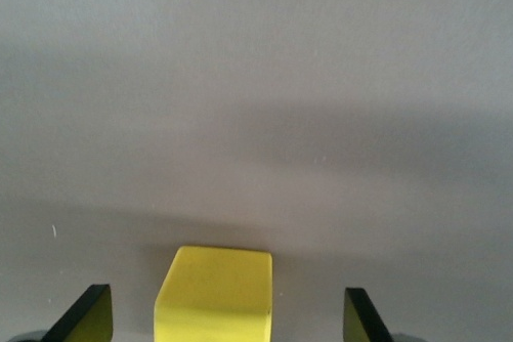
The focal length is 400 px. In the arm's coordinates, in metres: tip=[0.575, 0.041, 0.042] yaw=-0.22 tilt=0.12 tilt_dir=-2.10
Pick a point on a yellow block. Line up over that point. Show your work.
Yellow block: pixel (215, 322)
Where the gripper would land: (233, 281)
Offset right in the picture ≈ -0.006 m
Offset up in the picture ≈ -0.008 m
Picture right, in the arm's axes = (cos(yaw), sin(yaw)) = (cos(-0.22), sin(-0.22)) = (0.976, -0.218)
Picture up, in the arm's axes = (-sin(yaw), cos(yaw)) = (0.218, 0.976)
Move = offset right * picture right + offset up * picture up = -0.006 * (0.976, -0.218) + (-0.008) * (0.218, 0.976) = (-0.008, -0.006) m
New position = tip + move = (0.575, 0.041) + (-0.008, -0.006) = (0.567, 0.035) m
Length of the move = sqrt((-0.008)^2 + (-0.006)^2) = 0.010 m
Lined up to begin with (within 0.02 m)? 0.010 < 0.02, so yes
